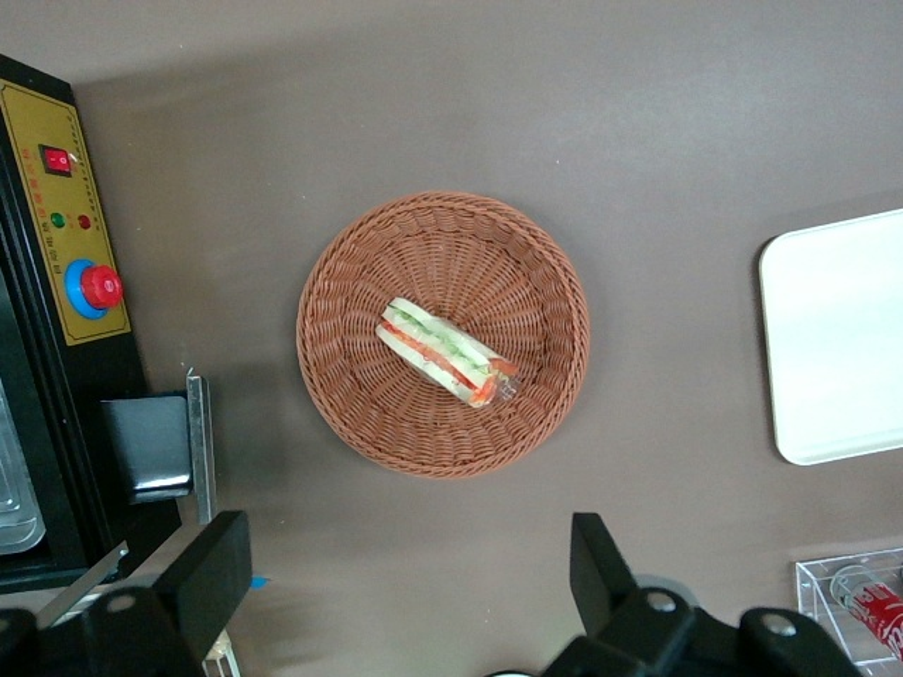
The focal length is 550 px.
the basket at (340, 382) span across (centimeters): 29
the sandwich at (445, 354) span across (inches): 2
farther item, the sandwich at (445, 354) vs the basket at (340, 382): basket
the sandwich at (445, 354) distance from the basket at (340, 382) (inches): 5
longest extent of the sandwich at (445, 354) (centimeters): 16
